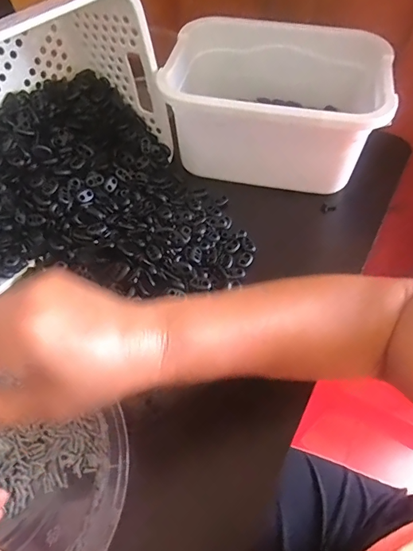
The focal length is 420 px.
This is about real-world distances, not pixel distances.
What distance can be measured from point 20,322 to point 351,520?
410 mm

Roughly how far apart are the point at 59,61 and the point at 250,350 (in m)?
0.431

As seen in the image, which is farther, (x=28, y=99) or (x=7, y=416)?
(x=28, y=99)

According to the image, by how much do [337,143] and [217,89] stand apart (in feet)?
0.826

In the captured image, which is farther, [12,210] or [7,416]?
[12,210]

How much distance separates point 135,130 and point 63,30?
136 millimetres

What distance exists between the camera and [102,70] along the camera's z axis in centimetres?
52.3

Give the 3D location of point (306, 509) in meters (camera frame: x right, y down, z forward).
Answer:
(0.106, 0.247, 0.444)

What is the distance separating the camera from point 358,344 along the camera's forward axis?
0.317 meters

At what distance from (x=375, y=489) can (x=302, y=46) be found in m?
0.553

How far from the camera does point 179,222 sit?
475mm

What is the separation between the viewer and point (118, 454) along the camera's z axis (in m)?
0.337

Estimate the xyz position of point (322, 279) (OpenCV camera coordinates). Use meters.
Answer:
(0.092, 0.003, 0.333)

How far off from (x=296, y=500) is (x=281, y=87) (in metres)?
0.524

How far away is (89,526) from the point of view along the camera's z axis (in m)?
0.313

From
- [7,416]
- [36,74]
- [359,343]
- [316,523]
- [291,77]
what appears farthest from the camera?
[291,77]

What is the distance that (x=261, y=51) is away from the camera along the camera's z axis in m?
0.567

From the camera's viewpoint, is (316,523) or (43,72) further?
(43,72)

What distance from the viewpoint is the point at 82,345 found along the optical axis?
0.771 feet

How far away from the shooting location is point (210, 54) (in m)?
0.584

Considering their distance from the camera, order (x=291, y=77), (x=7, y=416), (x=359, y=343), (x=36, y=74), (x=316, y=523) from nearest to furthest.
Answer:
(x=7, y=416) → (x=359, y=343) → (x=316, y=523) → (x=36, y=74) → (x=291, y=77)

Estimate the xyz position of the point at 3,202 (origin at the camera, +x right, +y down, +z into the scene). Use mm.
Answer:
(-219, -79, 452)

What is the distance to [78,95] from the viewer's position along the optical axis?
0.503 metres
